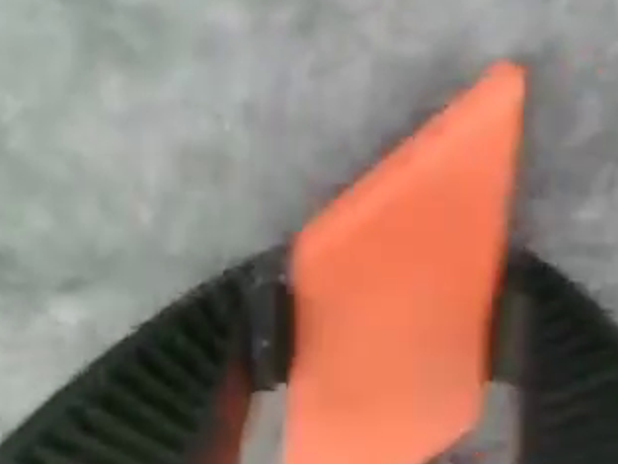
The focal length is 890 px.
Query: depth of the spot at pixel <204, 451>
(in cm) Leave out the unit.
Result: 9.6
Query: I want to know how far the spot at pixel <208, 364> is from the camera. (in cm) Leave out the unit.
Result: 10.4
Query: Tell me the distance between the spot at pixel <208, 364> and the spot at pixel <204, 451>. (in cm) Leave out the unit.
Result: 1.1
